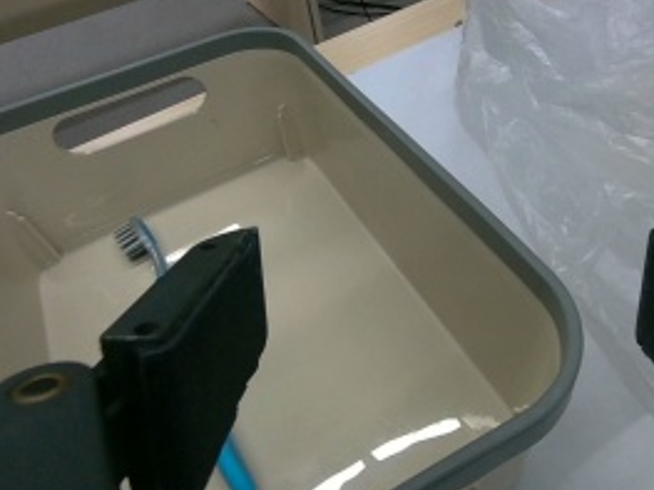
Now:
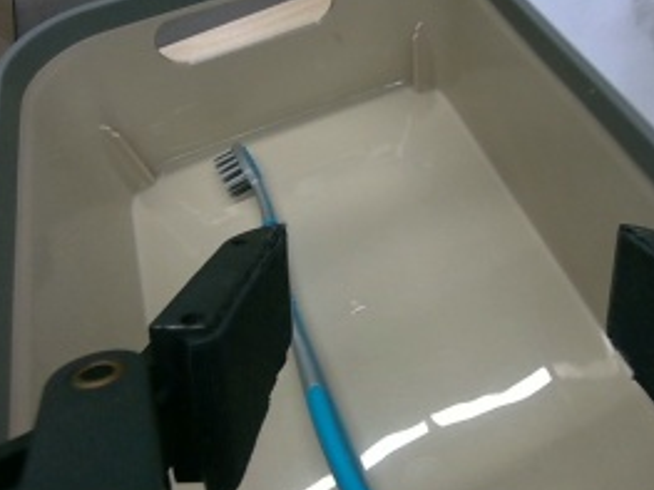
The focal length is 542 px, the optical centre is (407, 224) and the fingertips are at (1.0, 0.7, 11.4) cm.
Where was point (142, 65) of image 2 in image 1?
[43, 158]
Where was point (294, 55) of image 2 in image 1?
[178, 140]
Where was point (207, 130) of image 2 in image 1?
[107, 210]
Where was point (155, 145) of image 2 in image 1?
[59, 227]
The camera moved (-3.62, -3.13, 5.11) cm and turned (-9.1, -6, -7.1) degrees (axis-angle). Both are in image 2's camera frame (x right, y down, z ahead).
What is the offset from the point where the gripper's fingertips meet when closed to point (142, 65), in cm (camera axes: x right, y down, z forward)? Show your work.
In image 1: (43, 158)
Lens distortion: small
With the camera's turn undone = (43, 158) rotated by (9.1, 6, 7.1) degrees = (124, 35)
Disparity in y = 35 - 65 = -30 px
Pixels from centre = 35 - 224 = -189 px
Depth = (focal length · move down - pixels from centre · move ahead) / disparity = (542 · (-3.13) - (-189) · 5.11) / (-30) = (-1696.46 - (-965.79)) / (-30) = -730.67 / (-30) = 24.4 cm
Right of the camera = (x - centre x) · depth / focal length = (142 - 407) · 24.4 / 542 = -11.9 cm
Down from the camera = (y - centre y) · depth / focal length = (65 - 224) · 24.4 / 542 = -7.2 cm
Offset = (right, down, depth) - fingertips = (-11.9, -7.2, 24.4) - (1.0, 0.7, 11.4) = (-12.9, -7.9, 13.0) cm
Would closing now pinch that exact spot? no
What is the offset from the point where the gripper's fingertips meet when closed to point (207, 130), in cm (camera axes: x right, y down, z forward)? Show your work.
In image 1: (107, 210)
Lens distortion: small
With the camera's turn undone = (107, 210) rotated by (9.1, 6, 7.1) degrees = (181, 93)
Disparity in y = 93 - 130 = -37 px
Pixels from centre = 93 - 224 = -131 px
Depth = (focal length · move down - pixels from centre · move ahead) / disparity = (542 · (-3.13) - (-131) · 5.11) / (-37) = (-1696.46 - (-669.41)) / (-37) = -1027.05 / (-37) = 27.8 cm
Right of the camera = (x - centre x) · depth / focal length = (207 - 407) · 27.8 / 542 = -10.3 cm
Down from the camera = (y - centre y) · depth / focal length = (130 - 224) · 27.8 / 542 = -4.8 cm
Offset = (right, down, depth) - fingertips = (-10.3, -4.8, 27.8) - (1.0, 0.7, 11.4) = (-11.3, -5.5, 16.4) cm
Would closing now pinch that exact spot? no
